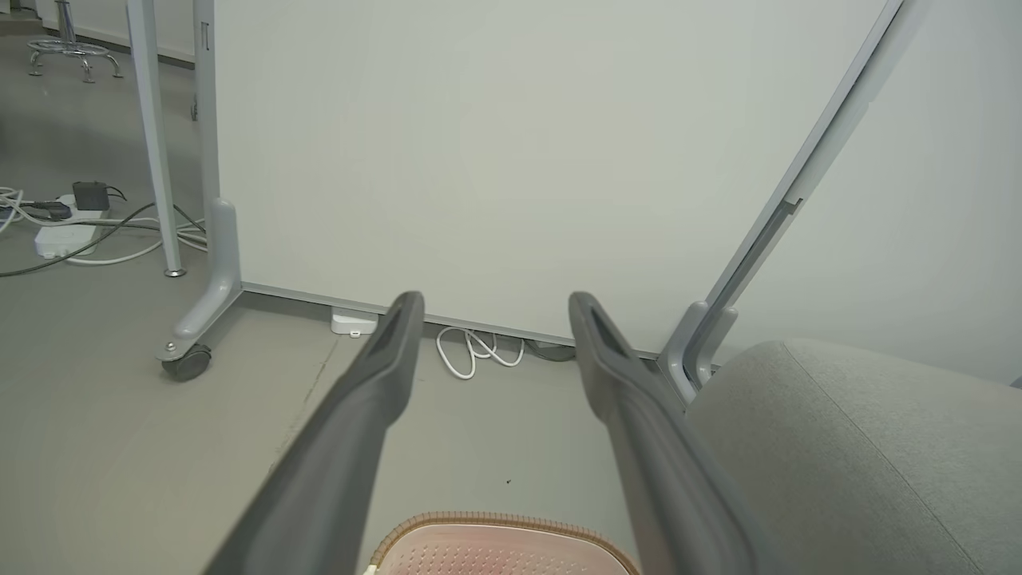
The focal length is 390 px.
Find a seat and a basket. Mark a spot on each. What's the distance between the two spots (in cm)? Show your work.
Seat: at (862, 447), depth ~ 41.5 cm
Basket: at (495, 521), depth ~ 41.2 cm
Offset across the image ~ 41.4 cm
Depth offset = 41.5 - 41.2 = 0.3 cm
Total distance = sqrt(offset across the image**2 + depth offset**2) = sqrt(41.4**2 + 0.3**2) = 41.4 cm
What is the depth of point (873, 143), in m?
0.67
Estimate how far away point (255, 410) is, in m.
0.60
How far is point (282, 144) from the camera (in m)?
0.61
